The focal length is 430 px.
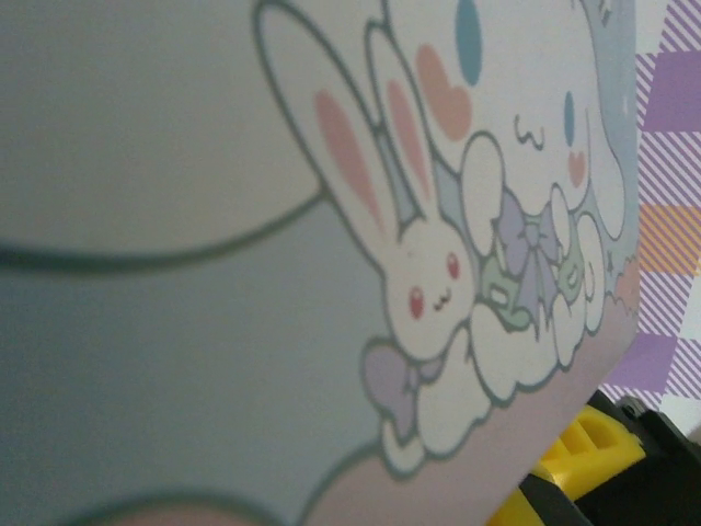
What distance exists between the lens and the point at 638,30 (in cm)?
49.9

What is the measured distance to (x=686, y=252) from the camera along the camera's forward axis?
54.3cm

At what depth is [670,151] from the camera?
519mm

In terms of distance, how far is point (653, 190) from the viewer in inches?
21.14

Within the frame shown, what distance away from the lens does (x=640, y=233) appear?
21.90 inches

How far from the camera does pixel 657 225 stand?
0.545 m

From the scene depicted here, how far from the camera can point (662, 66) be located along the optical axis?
500 mm

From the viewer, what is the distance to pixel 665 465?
0.462ft

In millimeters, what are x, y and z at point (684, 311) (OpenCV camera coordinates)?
(449, 63, 562)

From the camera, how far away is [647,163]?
53.1 centimetres

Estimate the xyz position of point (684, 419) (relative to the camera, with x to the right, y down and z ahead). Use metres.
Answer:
(0.478, 0.218, 0.599)
